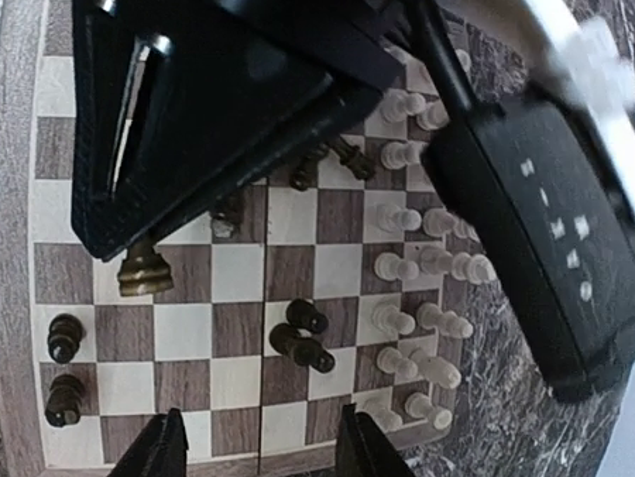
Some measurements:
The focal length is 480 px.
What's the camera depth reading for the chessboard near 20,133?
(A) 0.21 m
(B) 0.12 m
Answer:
A
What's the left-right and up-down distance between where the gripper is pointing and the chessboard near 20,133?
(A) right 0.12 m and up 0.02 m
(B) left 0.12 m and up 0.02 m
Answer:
B
